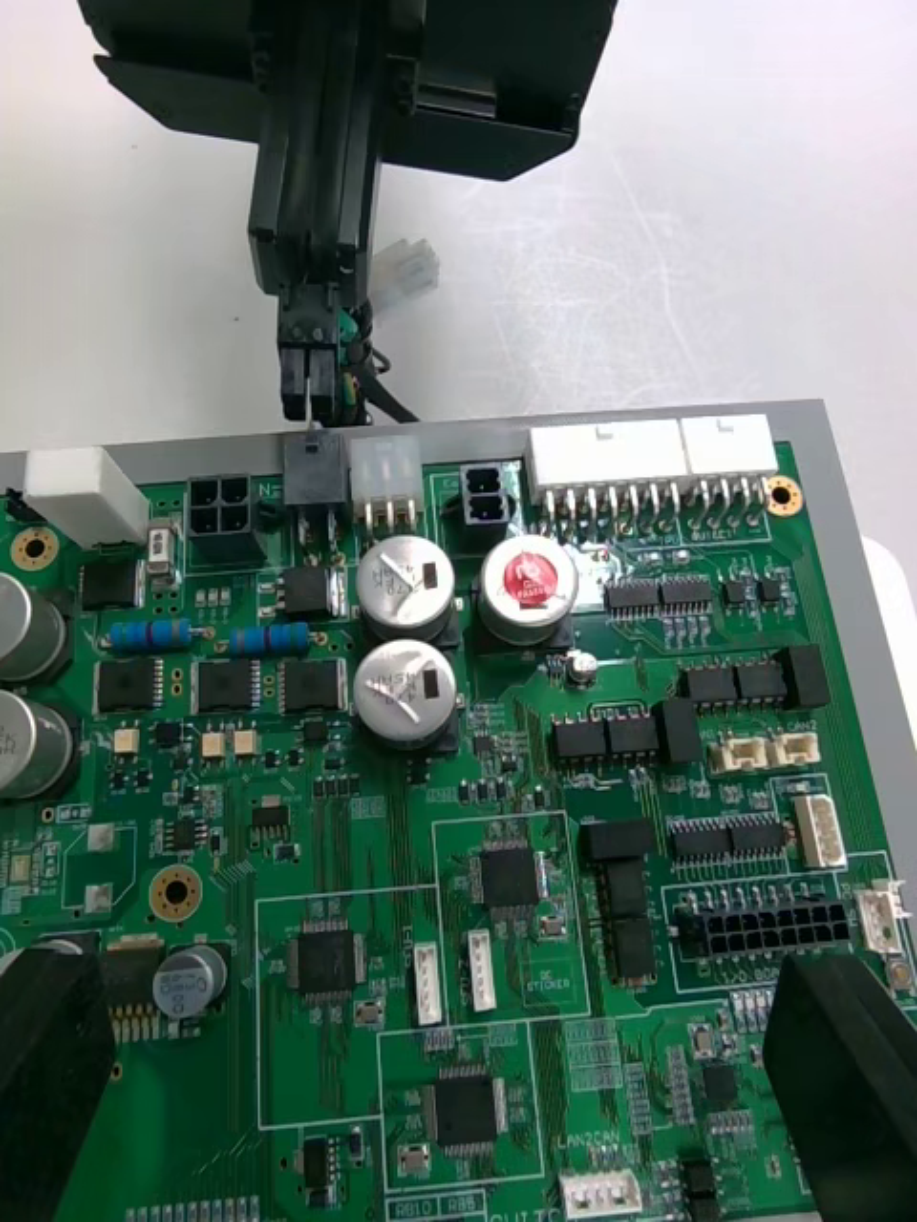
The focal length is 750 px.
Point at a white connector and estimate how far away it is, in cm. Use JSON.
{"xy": [820, 829], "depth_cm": 13.5}
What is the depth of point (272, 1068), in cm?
12.6
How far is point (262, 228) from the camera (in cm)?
14.1
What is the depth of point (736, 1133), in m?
0.124
